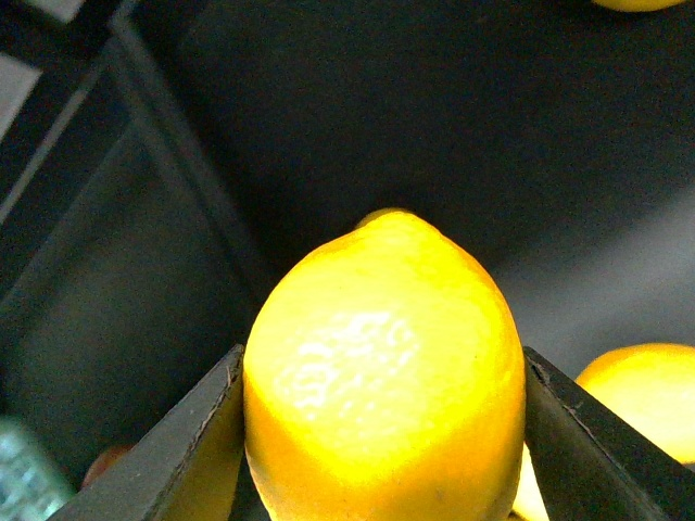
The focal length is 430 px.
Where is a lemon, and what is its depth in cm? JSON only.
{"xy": [387, 369], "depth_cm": 7.6}
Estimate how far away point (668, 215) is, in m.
0.27
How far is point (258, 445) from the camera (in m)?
0.08
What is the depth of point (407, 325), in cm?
7.9
